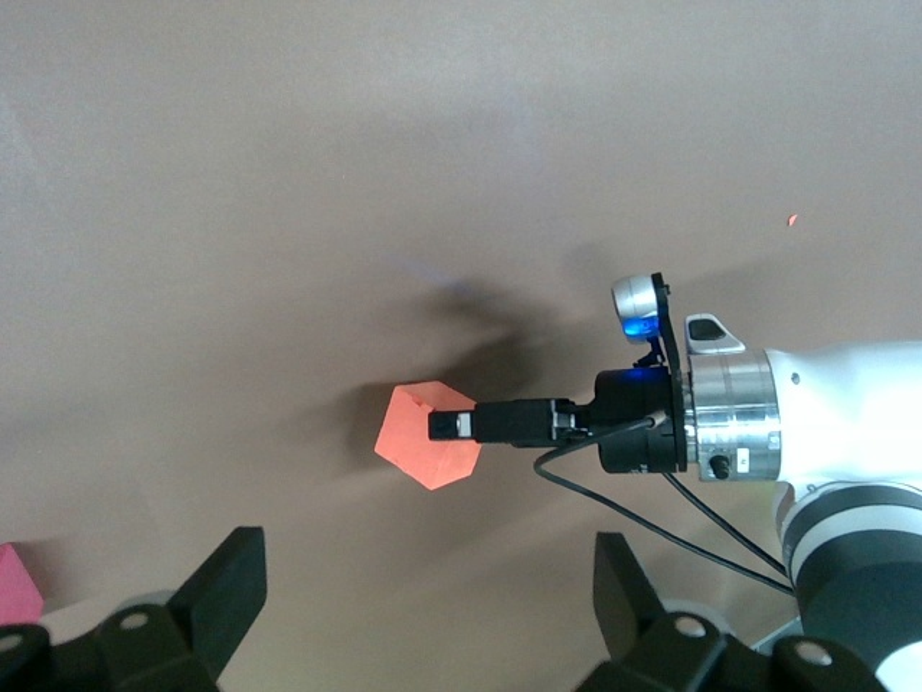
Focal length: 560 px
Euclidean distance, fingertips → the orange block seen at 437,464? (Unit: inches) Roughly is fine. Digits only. 10
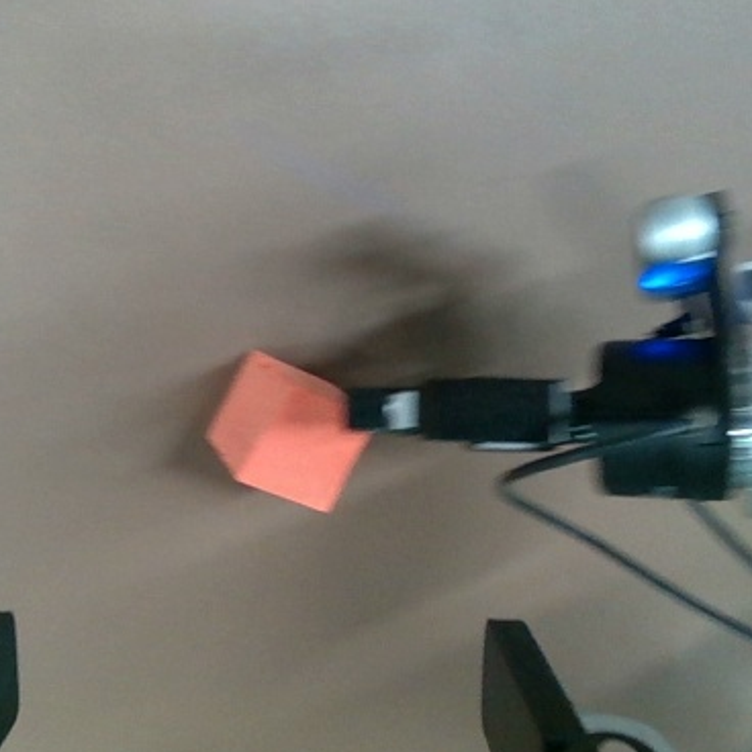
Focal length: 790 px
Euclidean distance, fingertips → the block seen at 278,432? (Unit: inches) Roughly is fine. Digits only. 10
